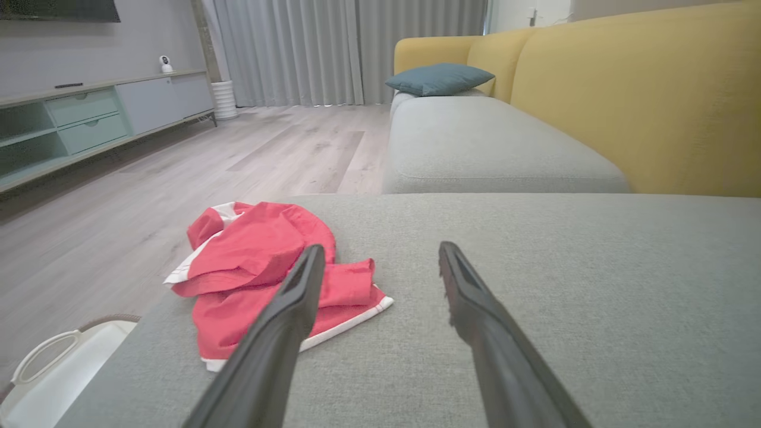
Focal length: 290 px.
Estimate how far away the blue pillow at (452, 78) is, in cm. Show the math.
Physical size: about 65.1 cm
Endpoints: (385, 83), (494, 75)
Apparent size = sqrt((494 - 385)^2 + (83 - 75)^2) = 109 px
Depth = focal length * physical size / apparent size = 290 * 65.1 / 109 = 173.2 cm
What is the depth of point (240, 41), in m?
3.391
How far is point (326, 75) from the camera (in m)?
3.509
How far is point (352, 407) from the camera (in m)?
0.201
